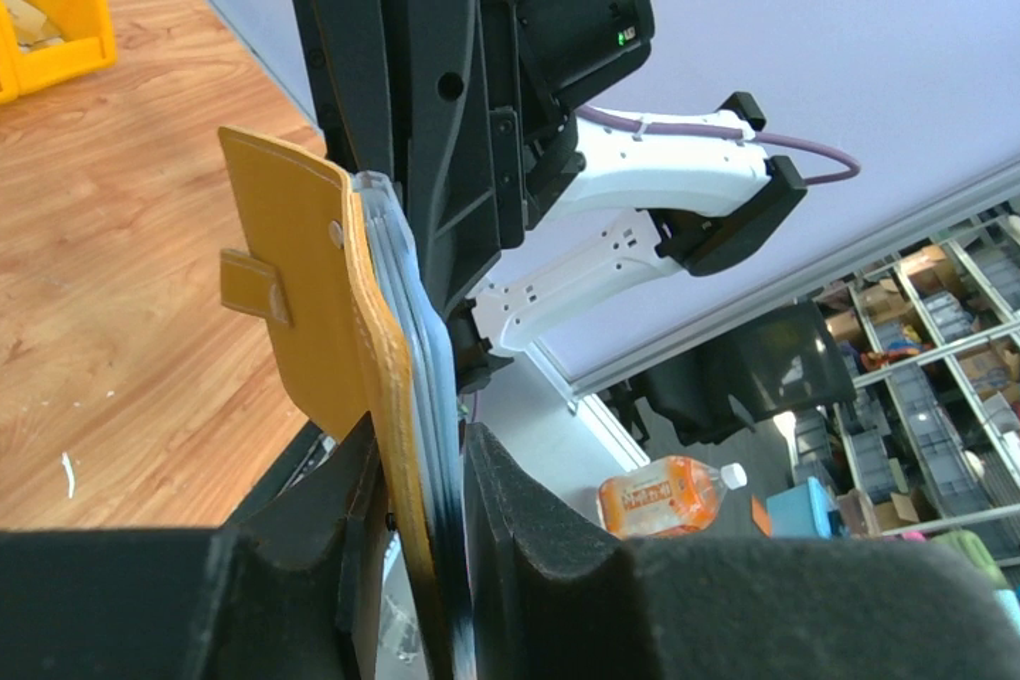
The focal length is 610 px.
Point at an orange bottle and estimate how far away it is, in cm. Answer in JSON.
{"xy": [659, 502], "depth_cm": 82.9}
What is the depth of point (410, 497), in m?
0.104
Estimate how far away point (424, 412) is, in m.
0.105
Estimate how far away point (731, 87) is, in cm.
71.3
